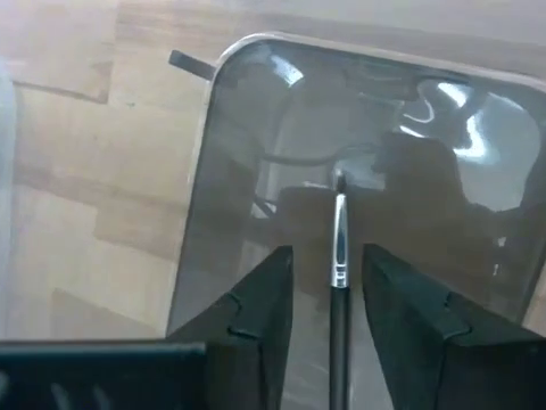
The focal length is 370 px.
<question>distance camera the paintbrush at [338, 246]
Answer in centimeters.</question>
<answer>12.5</answer>
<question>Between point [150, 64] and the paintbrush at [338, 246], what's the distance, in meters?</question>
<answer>0.100</answer>
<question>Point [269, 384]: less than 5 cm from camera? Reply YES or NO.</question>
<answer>NO</answer>
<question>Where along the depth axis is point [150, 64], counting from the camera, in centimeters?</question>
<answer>14.7</answer>
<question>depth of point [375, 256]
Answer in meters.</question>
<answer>0.096</answer>
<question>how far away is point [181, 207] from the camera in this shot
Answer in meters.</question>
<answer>0.150</answer>
